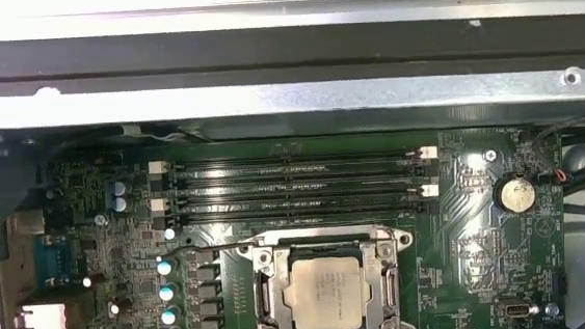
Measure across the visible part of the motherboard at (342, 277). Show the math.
Real span ≈ 30.8 cm
Edges: (32, 295), (561, 265)
Apparent span = √((561 − 32)² + (295 − 265)²) = 530 px
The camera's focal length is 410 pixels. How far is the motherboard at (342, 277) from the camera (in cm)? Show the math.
Distance from the camera = focal length × real span ÷ apparent span = 410 × 30.8 ÷ 530 = 23.8 cm
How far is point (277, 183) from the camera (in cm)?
24.1
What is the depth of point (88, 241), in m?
0.242
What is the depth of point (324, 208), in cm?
24.2
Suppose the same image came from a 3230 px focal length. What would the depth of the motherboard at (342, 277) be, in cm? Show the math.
Distance from the camera = focal length × real span ÷ apparent span = 3230 × 30.8 ÷ 530 = 187.7 cm
